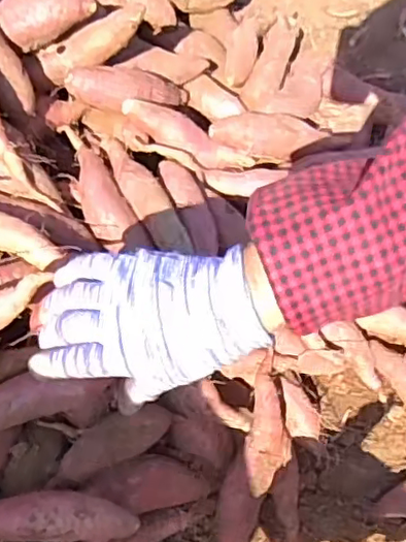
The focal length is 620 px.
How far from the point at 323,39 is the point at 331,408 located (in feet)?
1.733

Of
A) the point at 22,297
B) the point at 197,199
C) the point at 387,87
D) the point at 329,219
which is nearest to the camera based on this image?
the point at 329,219

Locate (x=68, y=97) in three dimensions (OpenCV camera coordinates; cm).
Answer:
(-13.7, -17.3, 66.0)

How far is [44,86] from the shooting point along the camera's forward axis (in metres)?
0.656

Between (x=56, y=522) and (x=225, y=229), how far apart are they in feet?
1.029

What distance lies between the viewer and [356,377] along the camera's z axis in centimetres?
65.5

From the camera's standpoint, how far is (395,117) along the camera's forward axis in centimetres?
78.5

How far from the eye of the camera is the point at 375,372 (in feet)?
2.128

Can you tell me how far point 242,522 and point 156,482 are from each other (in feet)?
0.286

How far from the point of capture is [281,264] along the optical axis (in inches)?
13.96

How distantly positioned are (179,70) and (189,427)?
403 millimetres

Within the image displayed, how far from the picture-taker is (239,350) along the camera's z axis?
38.3 centimetres

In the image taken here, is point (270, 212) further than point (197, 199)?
No

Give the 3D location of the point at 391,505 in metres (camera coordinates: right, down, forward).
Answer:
(0.180, 0.223, 0.573)

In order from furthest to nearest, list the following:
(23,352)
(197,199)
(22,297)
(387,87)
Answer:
(387,87) > (197,199) > (23,352) > (22,297)

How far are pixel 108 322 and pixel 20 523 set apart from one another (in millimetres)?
214

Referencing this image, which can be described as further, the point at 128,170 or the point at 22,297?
the point at 128,170

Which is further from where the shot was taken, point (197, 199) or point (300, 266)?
point (197, 199)

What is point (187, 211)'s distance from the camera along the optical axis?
0.606 meters

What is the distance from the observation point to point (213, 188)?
26.23 inches

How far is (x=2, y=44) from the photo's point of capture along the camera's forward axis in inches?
23.09

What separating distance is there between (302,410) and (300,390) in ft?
0.065

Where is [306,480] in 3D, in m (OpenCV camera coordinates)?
(0.104, 0.209, 0.602)
